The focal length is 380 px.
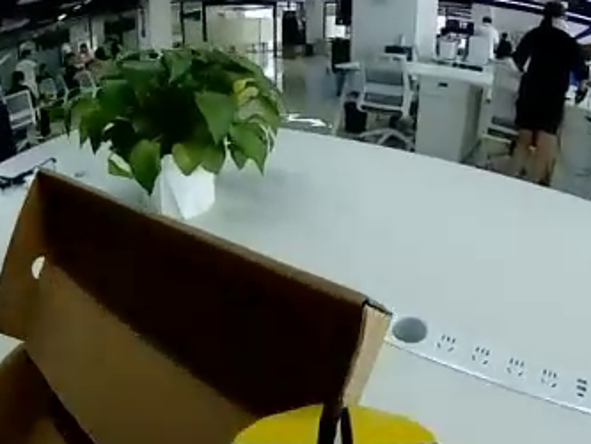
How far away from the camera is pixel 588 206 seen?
0.642 meters

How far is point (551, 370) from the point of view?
1.023 ft

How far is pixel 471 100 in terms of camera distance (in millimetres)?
2607

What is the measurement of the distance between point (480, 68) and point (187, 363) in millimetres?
5359

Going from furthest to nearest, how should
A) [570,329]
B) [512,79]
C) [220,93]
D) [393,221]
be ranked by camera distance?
1. [512,79]
2. [393,221]
3. [220,93]
4. [570,329]

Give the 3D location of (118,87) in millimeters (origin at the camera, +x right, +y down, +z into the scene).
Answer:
(-260, -195, 476)

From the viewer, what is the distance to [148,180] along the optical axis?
19.42 inches

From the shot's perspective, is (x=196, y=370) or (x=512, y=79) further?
(x=512, y=79)

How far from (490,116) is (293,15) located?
13.351 ft

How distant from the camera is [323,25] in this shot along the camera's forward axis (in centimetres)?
531.0

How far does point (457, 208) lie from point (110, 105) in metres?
0.611

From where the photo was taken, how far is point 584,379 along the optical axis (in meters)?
0.290

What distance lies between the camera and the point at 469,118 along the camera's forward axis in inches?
105.37

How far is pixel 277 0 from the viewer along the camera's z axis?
5361 millimetres

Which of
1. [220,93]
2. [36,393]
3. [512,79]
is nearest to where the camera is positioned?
[36,393]

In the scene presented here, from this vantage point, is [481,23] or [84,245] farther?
[481,23]

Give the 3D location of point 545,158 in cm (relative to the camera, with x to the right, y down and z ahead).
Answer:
(168.9, -46.1, 211.8)

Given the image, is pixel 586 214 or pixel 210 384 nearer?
pixel 210 384

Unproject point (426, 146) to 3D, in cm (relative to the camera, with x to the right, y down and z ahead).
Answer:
(106.4, -63.2, 289.6)

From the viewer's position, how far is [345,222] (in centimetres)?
61.5

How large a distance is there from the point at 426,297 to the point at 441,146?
8.792 ft

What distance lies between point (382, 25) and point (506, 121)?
3.044m

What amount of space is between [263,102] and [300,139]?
0.420 metres
